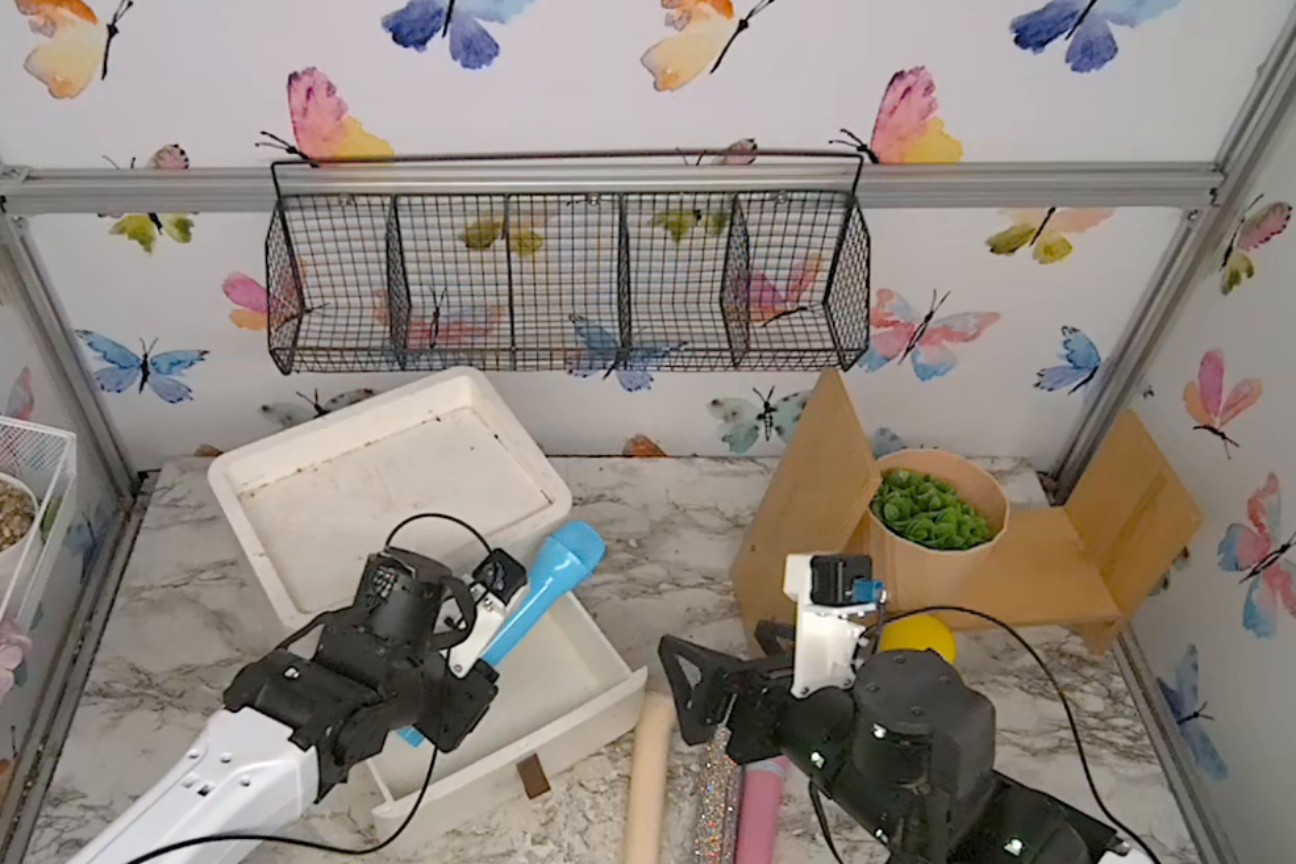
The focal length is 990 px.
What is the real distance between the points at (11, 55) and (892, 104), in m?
0.797
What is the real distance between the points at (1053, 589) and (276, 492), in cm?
78.0
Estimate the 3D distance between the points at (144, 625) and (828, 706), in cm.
77.9
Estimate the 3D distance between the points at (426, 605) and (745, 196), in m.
0.551
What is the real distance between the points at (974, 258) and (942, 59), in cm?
22.0
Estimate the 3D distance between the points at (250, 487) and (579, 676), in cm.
35.2
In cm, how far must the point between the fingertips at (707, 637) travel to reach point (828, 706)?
12.2
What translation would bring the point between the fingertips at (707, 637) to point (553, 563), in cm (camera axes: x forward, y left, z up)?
9.7, 11.2, 5.5
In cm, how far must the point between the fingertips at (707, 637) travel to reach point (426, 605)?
21.4
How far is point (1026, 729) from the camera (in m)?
1.010
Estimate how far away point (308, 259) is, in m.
0.986
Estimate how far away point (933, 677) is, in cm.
54.1
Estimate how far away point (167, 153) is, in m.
0.955
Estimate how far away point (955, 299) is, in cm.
108.5
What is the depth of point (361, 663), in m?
0.621
